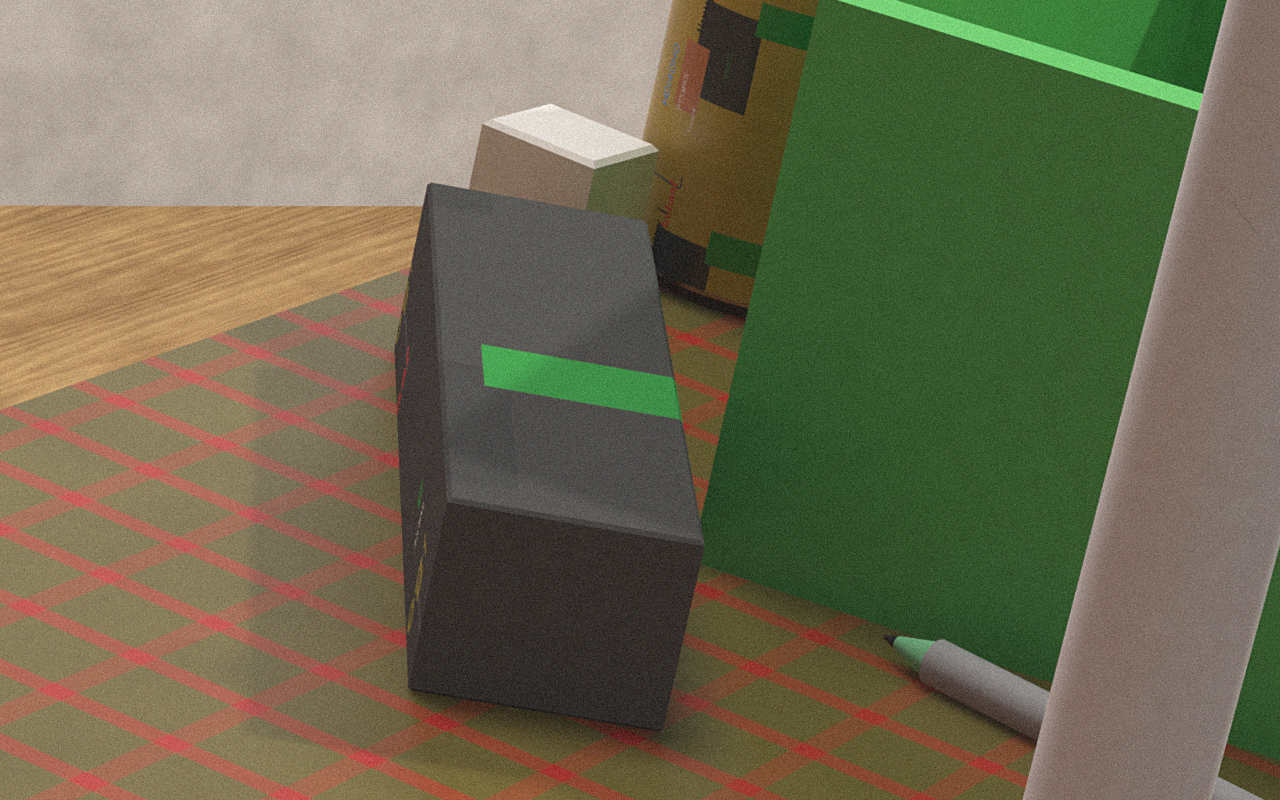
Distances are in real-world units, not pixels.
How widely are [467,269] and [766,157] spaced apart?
131mm

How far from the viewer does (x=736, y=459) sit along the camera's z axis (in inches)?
41.57

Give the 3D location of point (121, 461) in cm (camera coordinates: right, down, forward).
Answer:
(-10.2, 1.2, 105.2)

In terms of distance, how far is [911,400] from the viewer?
1039 millimetres

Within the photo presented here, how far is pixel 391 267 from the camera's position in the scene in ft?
12.595

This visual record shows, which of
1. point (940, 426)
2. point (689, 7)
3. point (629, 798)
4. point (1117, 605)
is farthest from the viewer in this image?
point (689, 7)

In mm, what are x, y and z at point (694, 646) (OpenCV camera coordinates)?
(10, 47, 1024)

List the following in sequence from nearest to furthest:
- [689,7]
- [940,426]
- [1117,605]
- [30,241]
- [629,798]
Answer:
[1117,605] → [629,798] → [940,426] → [689,7] → [30,241]

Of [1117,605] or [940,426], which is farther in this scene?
[940,426]

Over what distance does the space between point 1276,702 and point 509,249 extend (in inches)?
7.41

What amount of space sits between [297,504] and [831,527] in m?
0.106

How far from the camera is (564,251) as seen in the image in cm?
110.5

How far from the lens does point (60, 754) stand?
0.920 m

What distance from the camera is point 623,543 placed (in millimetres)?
968

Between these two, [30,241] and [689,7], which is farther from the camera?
[30,241]

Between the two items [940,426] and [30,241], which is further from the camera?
[30,241]

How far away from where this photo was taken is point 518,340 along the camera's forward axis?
3.440ft

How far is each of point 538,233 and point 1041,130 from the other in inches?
5.46

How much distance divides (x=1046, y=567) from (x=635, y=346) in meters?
0.094

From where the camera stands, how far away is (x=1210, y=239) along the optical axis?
0.661 metres

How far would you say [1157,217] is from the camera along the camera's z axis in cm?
101.2

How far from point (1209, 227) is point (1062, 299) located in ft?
1.188

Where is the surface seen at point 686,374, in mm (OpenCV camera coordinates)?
(10, -6, 1167)
